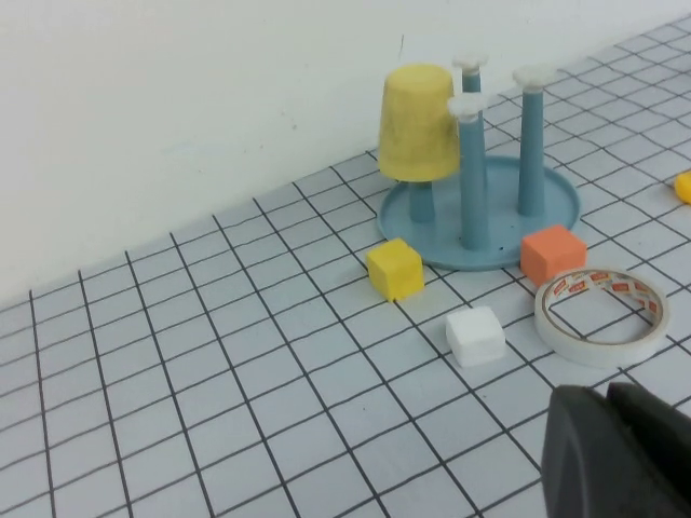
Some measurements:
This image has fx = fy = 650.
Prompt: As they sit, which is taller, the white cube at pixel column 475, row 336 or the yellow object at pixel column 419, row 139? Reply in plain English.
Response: It's the yellow object.

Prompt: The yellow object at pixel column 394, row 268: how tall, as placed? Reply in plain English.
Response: It stands 3.7cm high.

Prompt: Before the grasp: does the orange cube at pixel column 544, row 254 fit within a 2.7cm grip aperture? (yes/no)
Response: No

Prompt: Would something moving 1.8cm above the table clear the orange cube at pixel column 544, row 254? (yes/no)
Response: No

